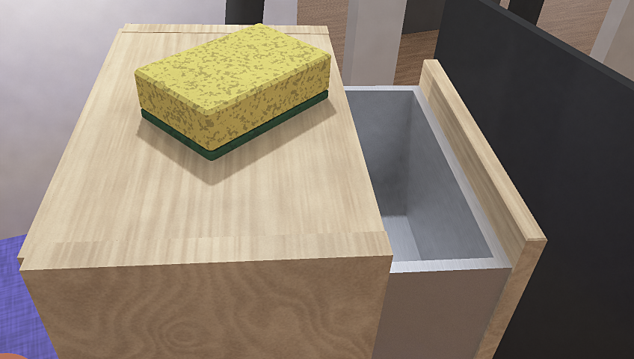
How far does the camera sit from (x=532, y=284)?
2.911ft

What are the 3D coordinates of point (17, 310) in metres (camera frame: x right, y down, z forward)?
(-0.424, 0.185, 0.748)

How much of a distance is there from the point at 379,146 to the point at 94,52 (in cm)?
66.4

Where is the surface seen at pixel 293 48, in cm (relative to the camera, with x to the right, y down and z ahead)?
(-1.5, -8.2, 33.3)

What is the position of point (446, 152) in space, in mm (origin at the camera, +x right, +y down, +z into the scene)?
(94, -20, 384)

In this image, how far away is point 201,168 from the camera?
0.29m

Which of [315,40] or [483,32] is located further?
[483,32]

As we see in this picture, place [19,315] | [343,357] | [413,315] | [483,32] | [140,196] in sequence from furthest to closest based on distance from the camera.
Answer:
[483,32]
[19,315]
[413,315]
[343,357]
[140,196]

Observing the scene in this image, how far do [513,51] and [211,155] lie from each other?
66.3 cm

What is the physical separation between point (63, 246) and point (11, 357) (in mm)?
512

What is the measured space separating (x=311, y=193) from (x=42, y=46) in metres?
0.81

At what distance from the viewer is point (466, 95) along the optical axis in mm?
939

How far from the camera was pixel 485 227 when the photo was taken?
0.32 metres

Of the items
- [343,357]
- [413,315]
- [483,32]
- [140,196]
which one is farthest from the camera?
[483,32]

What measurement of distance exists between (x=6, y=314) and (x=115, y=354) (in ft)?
1.93

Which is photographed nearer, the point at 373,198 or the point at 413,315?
the point at 373,198

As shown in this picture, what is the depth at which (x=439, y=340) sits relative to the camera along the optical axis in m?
0.34

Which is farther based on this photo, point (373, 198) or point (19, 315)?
point (19, 315)

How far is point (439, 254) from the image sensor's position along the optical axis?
1.294 feet

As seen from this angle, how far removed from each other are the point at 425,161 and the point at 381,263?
19.4 centimetres

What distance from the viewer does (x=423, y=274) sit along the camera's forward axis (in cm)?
29.5

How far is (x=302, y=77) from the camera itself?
318 millimetres

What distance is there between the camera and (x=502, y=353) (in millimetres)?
1008
